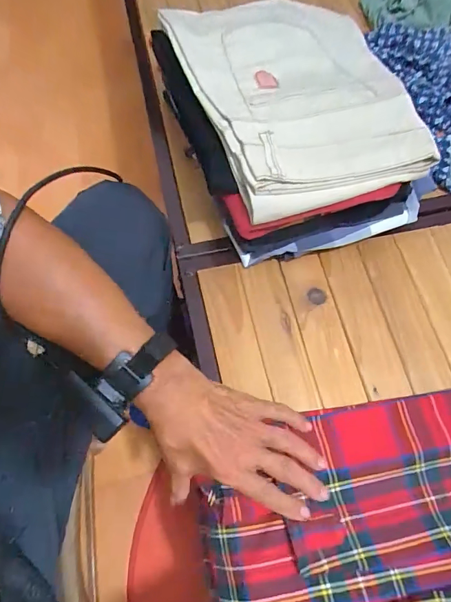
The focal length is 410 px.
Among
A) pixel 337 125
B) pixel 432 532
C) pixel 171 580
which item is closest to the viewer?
pixel 432 532

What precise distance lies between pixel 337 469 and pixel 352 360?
0.118m

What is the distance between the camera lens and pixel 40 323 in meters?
0.341

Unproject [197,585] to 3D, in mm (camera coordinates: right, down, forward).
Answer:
(-44, 457, 643)

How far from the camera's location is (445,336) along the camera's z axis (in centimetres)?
46.8

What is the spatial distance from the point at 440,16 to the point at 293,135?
0.458 meters

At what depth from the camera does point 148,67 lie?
578 mm

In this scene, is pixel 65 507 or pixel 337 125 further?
pixel 337 125

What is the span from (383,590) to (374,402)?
169mm

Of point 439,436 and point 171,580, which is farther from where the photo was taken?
point 171,580

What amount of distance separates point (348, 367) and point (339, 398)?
0.038 meters

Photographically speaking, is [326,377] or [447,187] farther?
[447,187]

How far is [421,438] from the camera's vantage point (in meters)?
0.405

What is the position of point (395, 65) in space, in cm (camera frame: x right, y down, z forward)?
(25.5, -35.2, 61.9)

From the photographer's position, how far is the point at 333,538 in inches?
14.65

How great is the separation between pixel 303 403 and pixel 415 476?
12.7cm

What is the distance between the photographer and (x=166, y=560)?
0.664 meters

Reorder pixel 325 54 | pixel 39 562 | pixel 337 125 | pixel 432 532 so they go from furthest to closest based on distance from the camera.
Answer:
1. pixel 325 54
2. pixel 337 125
3. pixel 432 532
4. pixel 39 562

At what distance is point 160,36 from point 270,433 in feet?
1.564

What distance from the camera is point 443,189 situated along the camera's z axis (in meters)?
0.542

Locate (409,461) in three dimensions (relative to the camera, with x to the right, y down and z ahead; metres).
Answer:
(0.182, 0.159, 0.400)

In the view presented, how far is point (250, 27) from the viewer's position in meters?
0.516

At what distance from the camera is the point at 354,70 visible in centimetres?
51.6
